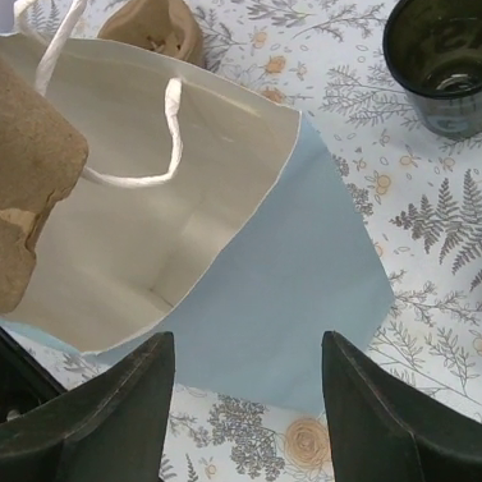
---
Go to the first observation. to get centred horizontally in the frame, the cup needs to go left.
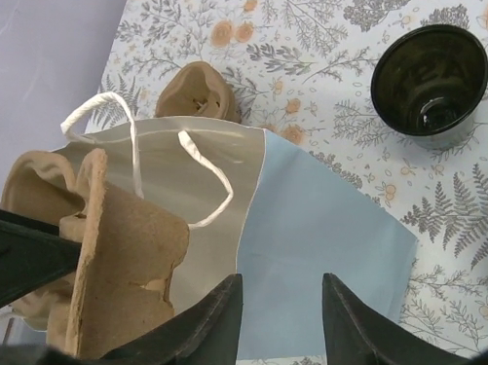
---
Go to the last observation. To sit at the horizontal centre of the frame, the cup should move left.
